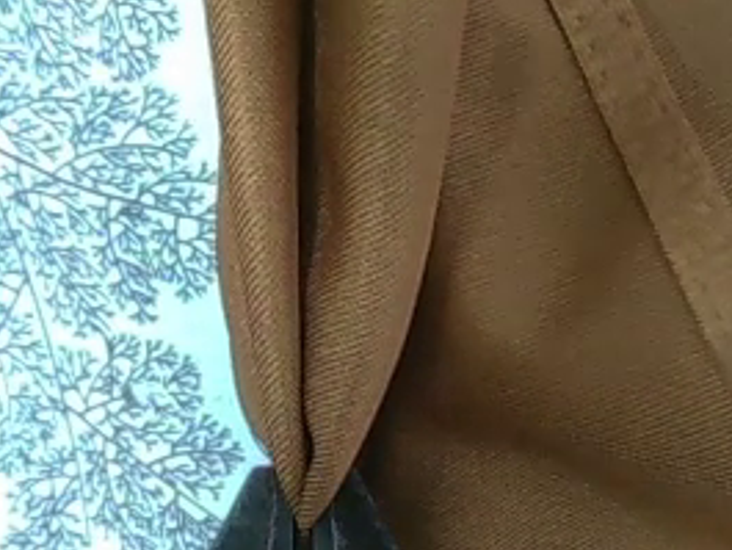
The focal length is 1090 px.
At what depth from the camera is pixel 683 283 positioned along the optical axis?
0.130m

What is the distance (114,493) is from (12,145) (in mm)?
54

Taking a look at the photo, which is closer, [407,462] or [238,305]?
[238,305]

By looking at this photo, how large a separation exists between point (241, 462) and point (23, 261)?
0.044 metres

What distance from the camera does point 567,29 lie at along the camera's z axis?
0.130 meters

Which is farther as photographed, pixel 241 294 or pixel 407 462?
pixel 407 462

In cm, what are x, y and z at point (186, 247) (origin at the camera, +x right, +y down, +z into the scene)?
(-2.6, -0.4, 15.4)

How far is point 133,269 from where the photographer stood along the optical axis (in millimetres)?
156

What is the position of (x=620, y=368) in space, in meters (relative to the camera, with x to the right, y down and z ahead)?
(0.031, 0.012, 0.133)

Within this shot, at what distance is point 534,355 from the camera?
13.6 cm

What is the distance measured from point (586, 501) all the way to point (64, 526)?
0.265 feet

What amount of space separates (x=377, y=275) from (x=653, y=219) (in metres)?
0.036

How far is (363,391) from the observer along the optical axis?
4.74 inches

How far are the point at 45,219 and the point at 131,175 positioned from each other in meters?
0.016

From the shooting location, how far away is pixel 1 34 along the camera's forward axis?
6.15 inches

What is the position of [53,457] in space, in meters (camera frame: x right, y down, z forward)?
(-0.048, 0.028, 0.164)

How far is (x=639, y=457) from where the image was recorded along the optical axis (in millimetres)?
134

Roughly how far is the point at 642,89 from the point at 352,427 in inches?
2.04

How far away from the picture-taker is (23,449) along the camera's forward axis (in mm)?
166

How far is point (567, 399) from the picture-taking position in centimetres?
13.6
